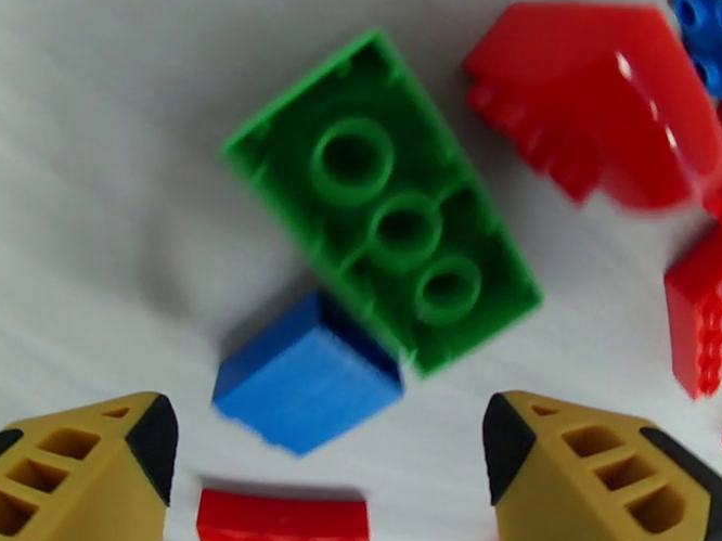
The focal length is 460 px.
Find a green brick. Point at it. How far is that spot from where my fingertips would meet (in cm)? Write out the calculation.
Where the fingertips would meet: pixel (325, 431), depth ≈ 9.0 cm
Green brick: pixel (353, 159), depth ≈ 7.7 cm
Ahead = object depth - fingertip depth = 7.7 - 9.0 = -1.3 cm
Right of the fingertips ≈ 0.4 cm
Down from the fingertips ≈ -5.6 cm
Total distance = √(ahead² + right² + down²) = √((-1.3)² + 0.4² + (-5.6)²) = 5.8 cm
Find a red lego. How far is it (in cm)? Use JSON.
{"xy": [230, 518], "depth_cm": 13.2}
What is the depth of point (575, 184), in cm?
7.0
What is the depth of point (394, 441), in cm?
13.0
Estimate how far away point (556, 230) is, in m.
0.103
